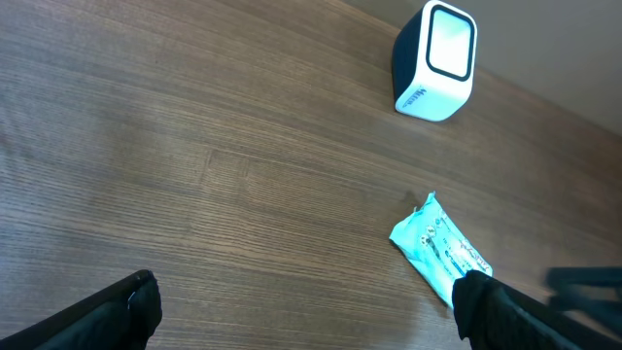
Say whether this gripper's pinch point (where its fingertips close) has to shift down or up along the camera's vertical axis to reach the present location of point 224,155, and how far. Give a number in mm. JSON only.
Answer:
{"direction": "up", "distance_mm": 54}

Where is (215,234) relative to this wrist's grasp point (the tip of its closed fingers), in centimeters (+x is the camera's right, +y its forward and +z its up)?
(-8.4, 18.2, -1.8)

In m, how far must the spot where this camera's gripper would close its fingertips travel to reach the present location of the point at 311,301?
0.211

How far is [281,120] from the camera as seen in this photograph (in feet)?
1.134

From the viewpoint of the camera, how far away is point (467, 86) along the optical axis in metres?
0.395

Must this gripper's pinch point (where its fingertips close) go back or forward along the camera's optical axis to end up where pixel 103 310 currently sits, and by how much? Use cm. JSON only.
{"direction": "back", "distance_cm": 2.3}

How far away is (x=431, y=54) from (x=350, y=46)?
0.359 ft

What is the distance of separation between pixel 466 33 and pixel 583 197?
36.5 cm

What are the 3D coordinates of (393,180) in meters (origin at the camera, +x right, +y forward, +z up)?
(0.096, 0.377, -0.005)

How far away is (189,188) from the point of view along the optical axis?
0.927 feet

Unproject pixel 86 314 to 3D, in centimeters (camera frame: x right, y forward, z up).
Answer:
(-4.9, 6.7, -3.0)

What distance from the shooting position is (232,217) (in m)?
0.289

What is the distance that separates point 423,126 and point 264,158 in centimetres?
23.3

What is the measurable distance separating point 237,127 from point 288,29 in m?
0.161

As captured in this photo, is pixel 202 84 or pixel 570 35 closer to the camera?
pixel 202 84

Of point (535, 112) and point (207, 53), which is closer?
point (207, 53)

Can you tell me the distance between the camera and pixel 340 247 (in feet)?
1.052

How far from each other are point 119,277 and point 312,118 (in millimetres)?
241

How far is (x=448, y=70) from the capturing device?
385mm

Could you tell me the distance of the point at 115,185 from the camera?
260 millimetres

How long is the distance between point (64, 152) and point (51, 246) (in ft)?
0.249

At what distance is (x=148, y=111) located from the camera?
0.958 ft

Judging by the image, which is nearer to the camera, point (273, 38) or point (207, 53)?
point (207, 53)

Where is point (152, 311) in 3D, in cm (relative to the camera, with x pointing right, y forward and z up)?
(-4.8, 9.3, -4.0)

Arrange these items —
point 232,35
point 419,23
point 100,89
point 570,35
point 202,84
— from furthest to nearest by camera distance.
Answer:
point 570,35 → point 419,23 → point 232,35 → point 202,84 → point 100,89

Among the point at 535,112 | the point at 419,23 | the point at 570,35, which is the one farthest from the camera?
the point at 535,112

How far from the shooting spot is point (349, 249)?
323 mm
